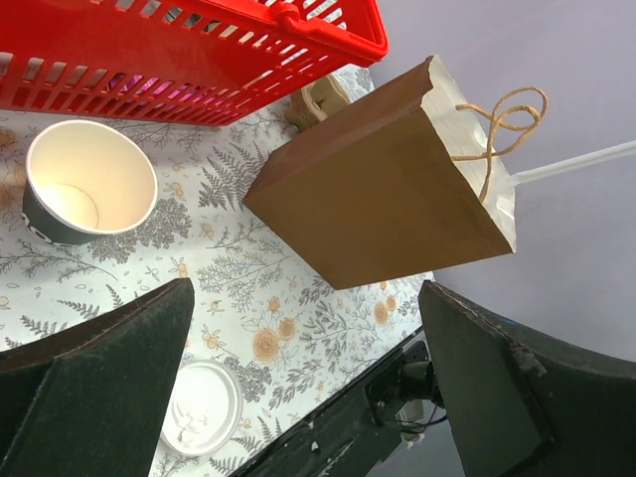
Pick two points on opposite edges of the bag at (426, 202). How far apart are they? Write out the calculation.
Physical span ~ 23.0 cm
Endpoints: (363, 96), (462, 262)
Span in pixels = sqrt((462 - 363)**2 + (262 - 96)**2) = 193 px
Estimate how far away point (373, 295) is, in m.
0.68
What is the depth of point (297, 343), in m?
0.53
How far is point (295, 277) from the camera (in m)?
0.56
